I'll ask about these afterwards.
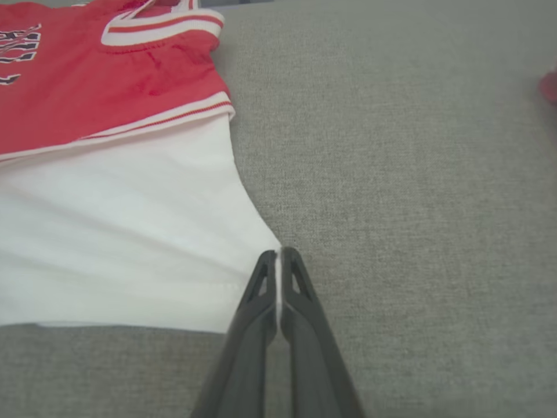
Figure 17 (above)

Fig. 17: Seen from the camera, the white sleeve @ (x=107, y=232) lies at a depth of 0.122 meters.
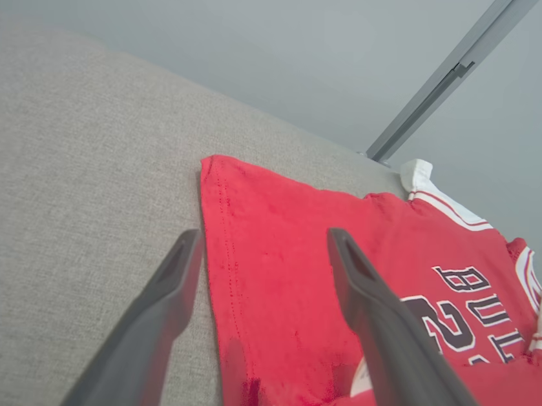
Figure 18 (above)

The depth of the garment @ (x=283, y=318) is 0.182 meters.
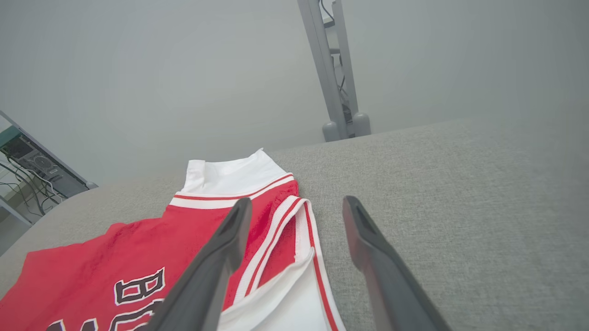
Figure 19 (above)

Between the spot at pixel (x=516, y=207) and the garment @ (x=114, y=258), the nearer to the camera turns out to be the spot at pixel (x=516, y=207).
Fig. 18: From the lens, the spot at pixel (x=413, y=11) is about 0.539 meters away.
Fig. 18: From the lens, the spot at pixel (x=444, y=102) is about 0.671 meters away.
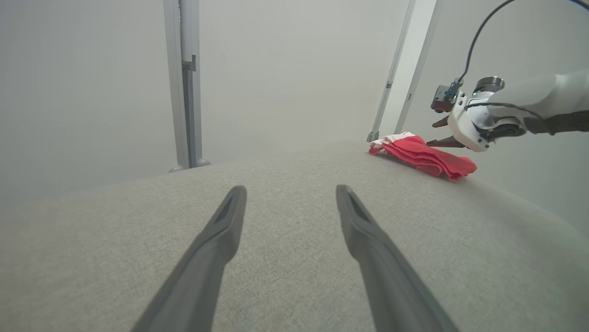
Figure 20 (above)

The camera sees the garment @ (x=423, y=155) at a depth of 0.399 meters.
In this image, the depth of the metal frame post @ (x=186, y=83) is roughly 0.523 meters.
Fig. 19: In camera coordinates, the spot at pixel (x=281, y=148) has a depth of 0.627 meters.
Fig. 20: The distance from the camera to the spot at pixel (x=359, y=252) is 0.078 meters.
